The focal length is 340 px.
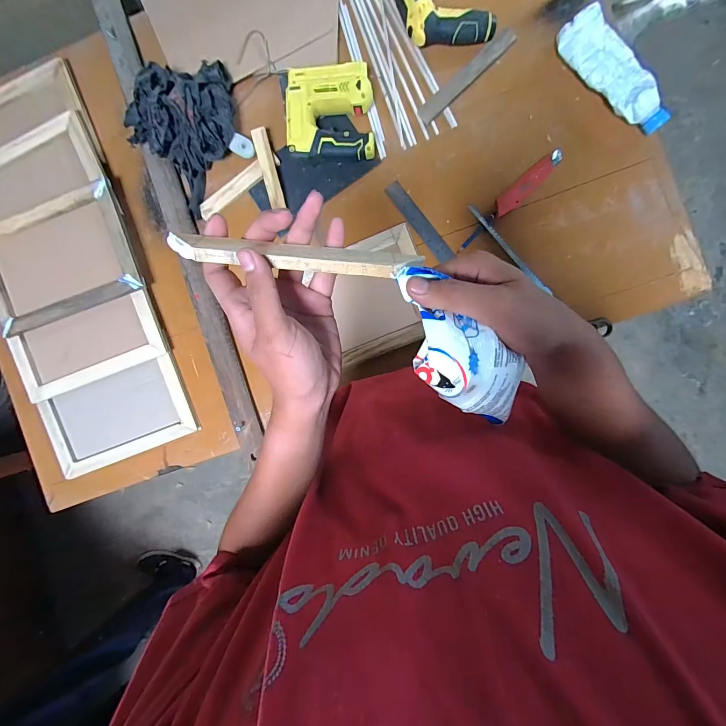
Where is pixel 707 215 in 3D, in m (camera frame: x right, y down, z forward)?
(1.334, -0.571, 1.311)

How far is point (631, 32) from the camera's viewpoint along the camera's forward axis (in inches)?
51.65

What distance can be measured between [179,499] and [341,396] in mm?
1372

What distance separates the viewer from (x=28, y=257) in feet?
2.05

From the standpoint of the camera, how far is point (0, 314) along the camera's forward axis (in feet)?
2.11

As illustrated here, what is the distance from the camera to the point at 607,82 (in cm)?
54.5

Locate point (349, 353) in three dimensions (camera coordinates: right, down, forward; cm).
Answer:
(-2.4, -1.8, 62.7)

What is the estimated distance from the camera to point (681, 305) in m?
1.29

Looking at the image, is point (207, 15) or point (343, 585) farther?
point (207, 15)

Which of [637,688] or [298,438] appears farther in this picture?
[298,438]

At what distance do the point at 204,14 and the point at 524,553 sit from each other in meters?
0.92

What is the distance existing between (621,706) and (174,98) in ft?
2.73

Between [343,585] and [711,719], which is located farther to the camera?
[343,585]

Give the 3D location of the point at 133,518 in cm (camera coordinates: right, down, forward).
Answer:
(-106.9, 72.3, 158.0)

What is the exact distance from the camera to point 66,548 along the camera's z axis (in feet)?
4.68

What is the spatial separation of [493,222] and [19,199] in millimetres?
917

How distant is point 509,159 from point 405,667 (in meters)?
0.70

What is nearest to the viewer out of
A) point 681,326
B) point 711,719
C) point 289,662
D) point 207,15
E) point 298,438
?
point 711,719

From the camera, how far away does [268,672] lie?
171mm

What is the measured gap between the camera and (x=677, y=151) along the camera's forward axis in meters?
1.35

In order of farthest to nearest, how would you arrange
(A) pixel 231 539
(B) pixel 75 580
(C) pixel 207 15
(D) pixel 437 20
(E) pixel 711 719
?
(B) pixel 75 580
(C) pixel 207 15
(D) pixel 437 20
(A) pixel 231 539
(E) pixel 711 719

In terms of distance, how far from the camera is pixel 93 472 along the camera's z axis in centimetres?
69.3

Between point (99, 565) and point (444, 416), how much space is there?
1918 millimetres
